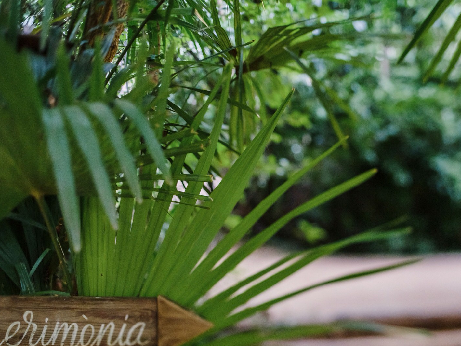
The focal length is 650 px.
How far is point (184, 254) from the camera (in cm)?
100.9
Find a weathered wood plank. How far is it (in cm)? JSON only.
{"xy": [65, 325], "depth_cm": 95.0}
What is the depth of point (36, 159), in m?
0.850
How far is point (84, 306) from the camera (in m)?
0.956
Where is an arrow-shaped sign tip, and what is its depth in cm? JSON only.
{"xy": [177, 325], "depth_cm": 98.4}
